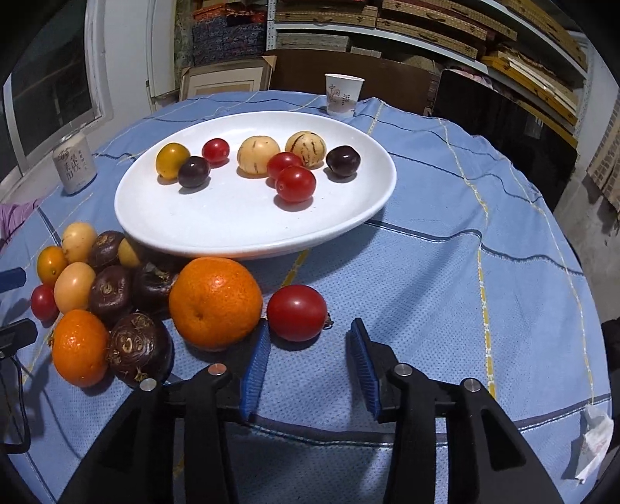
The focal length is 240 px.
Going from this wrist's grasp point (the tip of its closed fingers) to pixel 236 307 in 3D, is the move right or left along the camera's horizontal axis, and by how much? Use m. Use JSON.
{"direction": "left", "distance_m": 0.034}

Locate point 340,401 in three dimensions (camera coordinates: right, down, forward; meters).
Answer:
(0.014, 0.066, 0.101)

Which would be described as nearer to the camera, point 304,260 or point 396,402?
point 396,402

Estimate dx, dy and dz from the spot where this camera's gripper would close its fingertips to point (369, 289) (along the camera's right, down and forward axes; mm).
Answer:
(36, -20, 20)

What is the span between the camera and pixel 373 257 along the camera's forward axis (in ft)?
0.550

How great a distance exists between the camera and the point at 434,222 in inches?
7.80

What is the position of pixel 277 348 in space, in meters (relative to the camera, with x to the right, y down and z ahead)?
(-0.018, 0.045, 0.122)

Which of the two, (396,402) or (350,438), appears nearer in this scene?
(396,402)

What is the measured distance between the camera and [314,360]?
0.118m

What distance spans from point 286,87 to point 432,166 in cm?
116.1

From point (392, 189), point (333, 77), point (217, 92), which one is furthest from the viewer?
point (217, 92)

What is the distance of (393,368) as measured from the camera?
0.254 ft

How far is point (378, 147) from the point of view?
8.45 inches

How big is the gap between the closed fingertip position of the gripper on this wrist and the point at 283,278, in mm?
40

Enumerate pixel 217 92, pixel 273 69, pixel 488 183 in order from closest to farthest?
pixel 488 183, pixel 273 69, pixel 217 92

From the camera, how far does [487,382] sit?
0.106 meters

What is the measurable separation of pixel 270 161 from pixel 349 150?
0.074 m

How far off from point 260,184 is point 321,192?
5.5 cm

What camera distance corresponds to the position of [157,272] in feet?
0.402

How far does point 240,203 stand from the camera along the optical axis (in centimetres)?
18.4

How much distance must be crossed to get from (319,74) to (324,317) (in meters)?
1.329

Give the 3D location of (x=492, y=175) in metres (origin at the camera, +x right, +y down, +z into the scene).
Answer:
(0.272, -0.134, 0.264)

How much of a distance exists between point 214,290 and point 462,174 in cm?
35.4

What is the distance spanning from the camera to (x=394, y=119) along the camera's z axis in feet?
1.383

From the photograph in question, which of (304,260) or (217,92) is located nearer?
(304,260)

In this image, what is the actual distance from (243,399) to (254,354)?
2.3cm

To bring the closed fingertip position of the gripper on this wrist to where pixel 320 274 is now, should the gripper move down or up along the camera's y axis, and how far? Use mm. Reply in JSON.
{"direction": "up", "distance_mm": 30}
